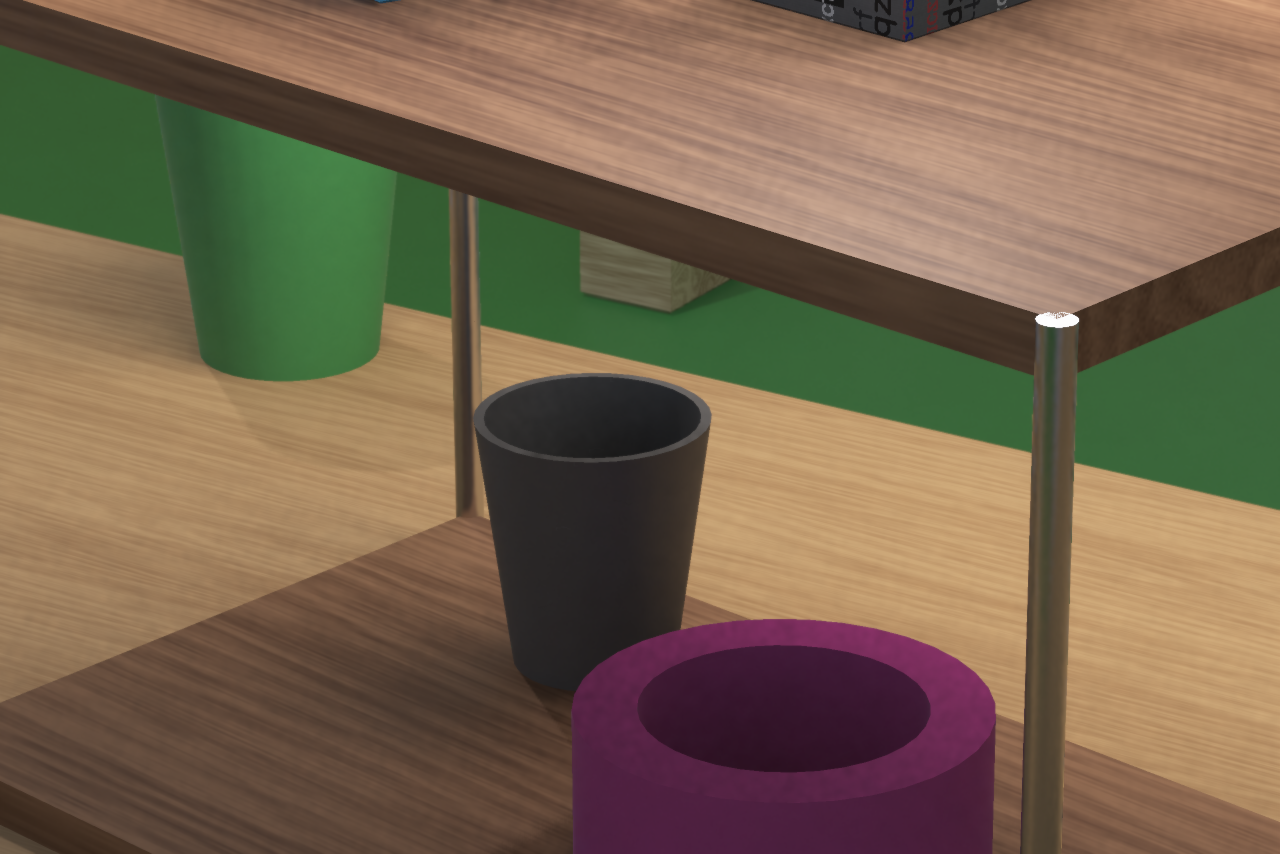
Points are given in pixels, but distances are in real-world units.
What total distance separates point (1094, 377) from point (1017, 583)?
1.977 meters

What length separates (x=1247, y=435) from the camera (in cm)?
327.9

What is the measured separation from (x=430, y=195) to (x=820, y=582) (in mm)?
2365

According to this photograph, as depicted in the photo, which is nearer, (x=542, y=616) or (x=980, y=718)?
(x=980, y=718)

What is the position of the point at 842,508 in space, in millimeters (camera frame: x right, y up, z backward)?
(65, -26, -1475)

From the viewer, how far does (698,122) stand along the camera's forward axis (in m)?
1.070

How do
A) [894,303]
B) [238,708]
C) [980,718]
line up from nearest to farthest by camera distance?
[894,303] < [980,718] < [238,708]

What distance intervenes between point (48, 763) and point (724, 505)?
0.285 metres

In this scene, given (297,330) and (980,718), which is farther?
(297,330)

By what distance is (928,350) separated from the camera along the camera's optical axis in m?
3.436

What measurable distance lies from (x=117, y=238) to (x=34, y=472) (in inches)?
85.96

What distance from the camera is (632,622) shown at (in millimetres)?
1309

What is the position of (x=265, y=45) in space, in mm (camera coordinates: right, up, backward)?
(-91, 93, -1126)

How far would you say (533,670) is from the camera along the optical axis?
4.340 ft

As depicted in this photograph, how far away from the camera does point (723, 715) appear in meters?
1.237

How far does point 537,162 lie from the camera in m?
1.046

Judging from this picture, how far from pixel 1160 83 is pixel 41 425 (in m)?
0.559

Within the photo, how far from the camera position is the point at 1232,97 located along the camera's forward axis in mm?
1085

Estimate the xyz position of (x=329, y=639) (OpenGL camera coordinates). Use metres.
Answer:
(-0.091, -0.062, -1.352)

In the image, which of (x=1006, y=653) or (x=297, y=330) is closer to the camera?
(x=1006, y=653)

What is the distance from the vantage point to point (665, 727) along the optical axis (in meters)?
1.224

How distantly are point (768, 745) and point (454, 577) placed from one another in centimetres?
17.9

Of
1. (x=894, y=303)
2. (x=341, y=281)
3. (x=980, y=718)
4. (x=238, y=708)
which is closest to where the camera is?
(x=894, y=303)
